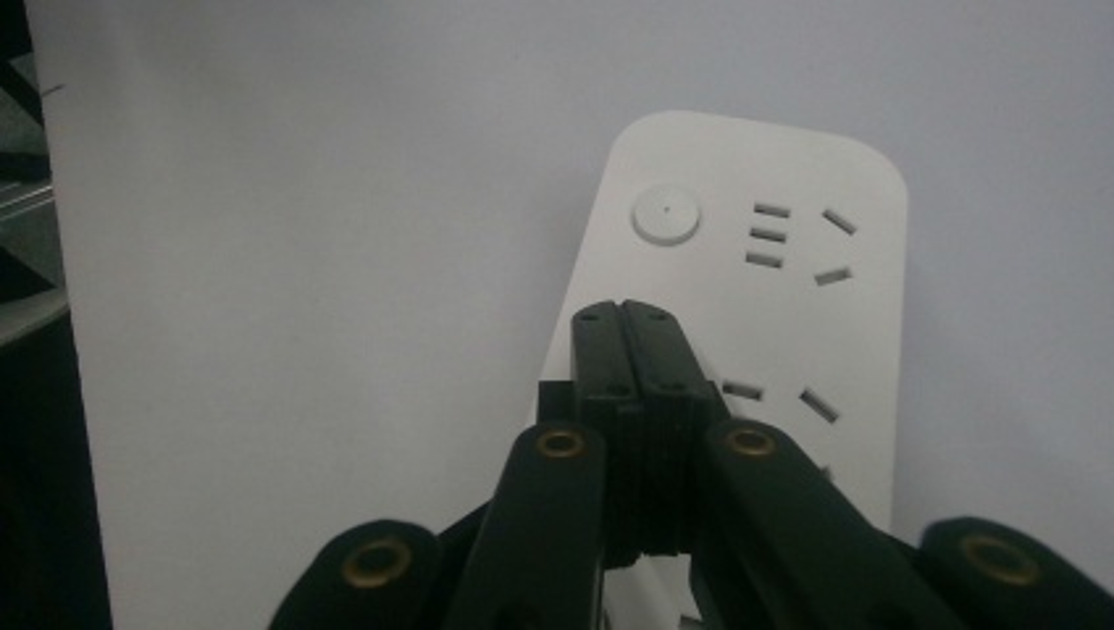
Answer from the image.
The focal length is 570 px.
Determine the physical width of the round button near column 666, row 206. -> 0.6 in.
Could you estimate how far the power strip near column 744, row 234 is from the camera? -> 4.9 in.
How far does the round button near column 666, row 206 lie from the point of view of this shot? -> 5.0 in.
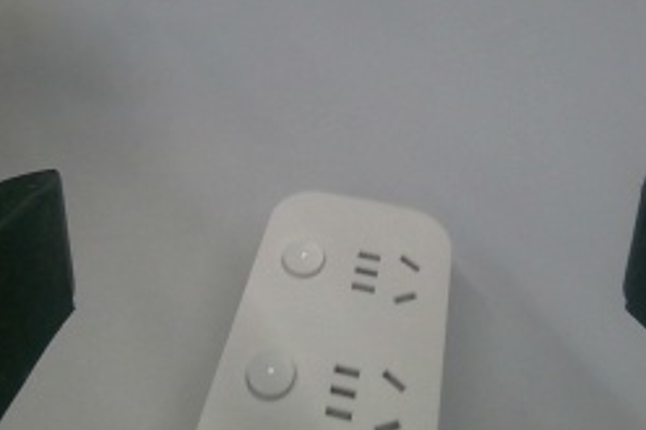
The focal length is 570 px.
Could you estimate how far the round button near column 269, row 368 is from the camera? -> 6.8 in.
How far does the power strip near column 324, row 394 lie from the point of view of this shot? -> 6.6 in.
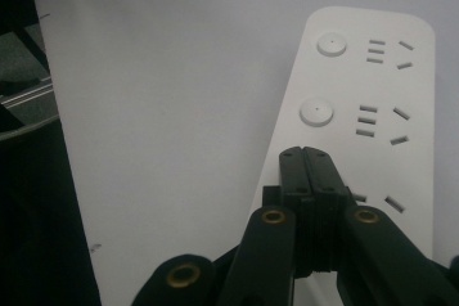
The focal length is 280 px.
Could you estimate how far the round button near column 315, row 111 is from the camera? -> 4.9 in.
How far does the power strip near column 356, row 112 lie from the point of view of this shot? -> 4.9 in.
